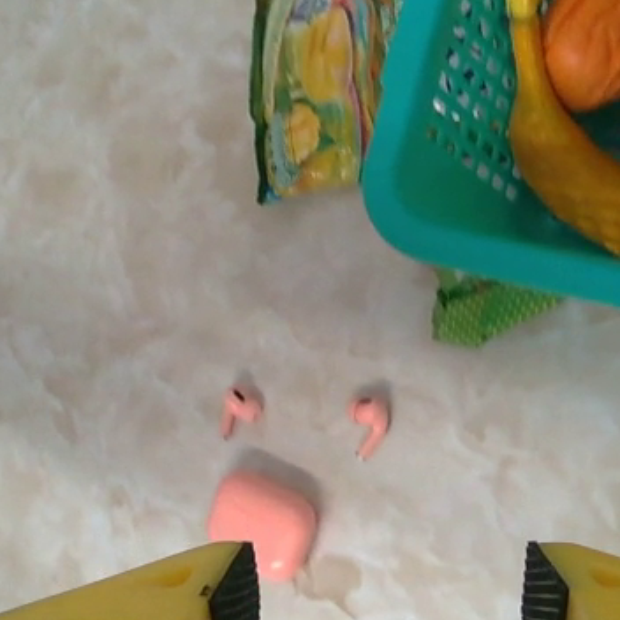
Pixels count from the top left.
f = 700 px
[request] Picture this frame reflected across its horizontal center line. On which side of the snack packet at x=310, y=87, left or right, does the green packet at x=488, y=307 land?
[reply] right
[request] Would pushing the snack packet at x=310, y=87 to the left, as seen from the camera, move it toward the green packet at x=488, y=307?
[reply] no
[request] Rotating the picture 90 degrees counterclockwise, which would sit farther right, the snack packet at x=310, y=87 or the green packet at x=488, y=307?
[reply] the green packet
